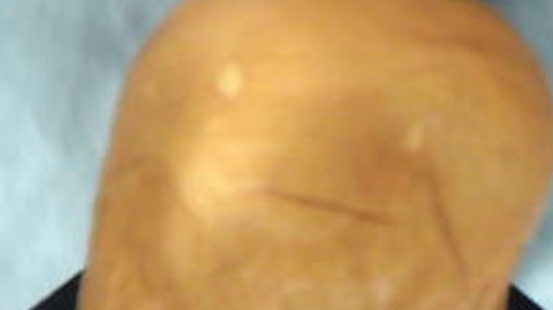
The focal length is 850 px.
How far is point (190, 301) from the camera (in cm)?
7.9
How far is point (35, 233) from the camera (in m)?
0.140
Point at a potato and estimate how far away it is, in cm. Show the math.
Location: (324, 197)
Edges: (92, 228), (506, 308)
Size in the image = √((506 - 92)² + (308 - 228)²) = 422 px
Physical size ≈ 4.2 cm
Depth = focal length · physical size / size in the image = 850 · 4.2 / 422 = 8.5 cm
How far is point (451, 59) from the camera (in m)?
0.081
